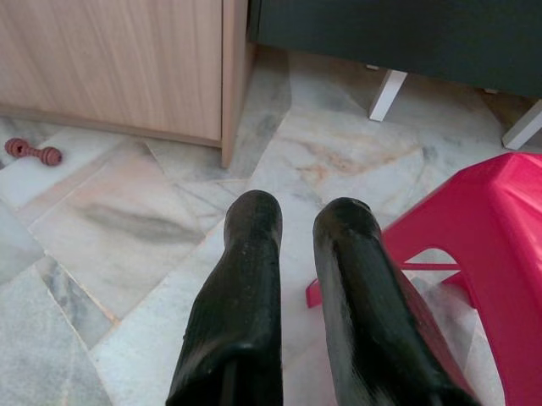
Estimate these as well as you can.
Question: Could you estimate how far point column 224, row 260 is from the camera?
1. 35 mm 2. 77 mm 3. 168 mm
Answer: 2

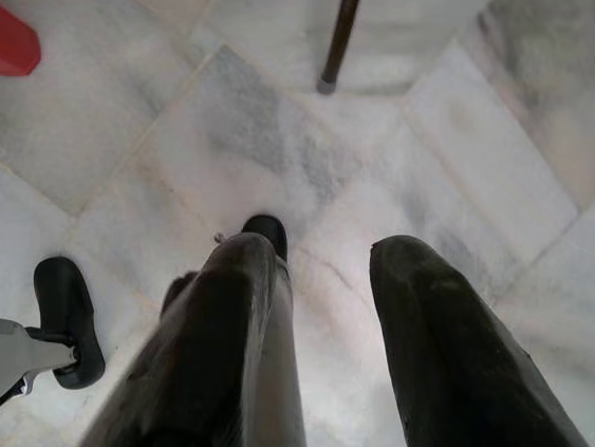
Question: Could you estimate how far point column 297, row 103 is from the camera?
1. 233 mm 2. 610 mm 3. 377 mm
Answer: 2

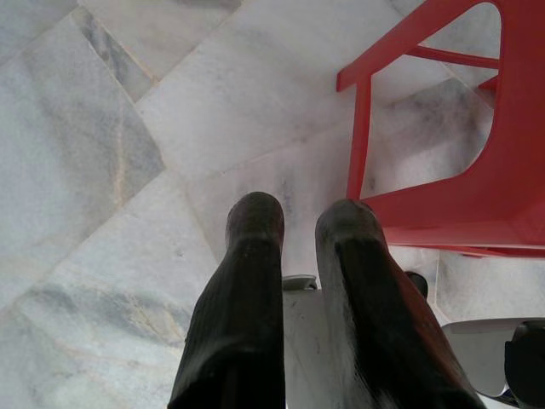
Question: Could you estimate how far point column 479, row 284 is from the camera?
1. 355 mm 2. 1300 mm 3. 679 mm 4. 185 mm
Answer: 3

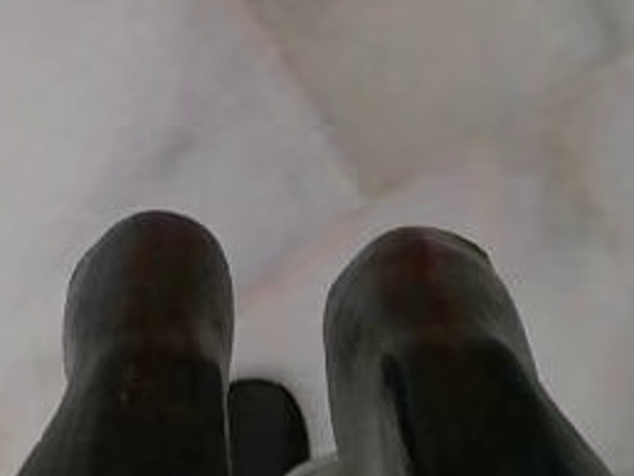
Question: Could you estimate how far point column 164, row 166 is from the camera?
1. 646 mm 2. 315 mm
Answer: 1

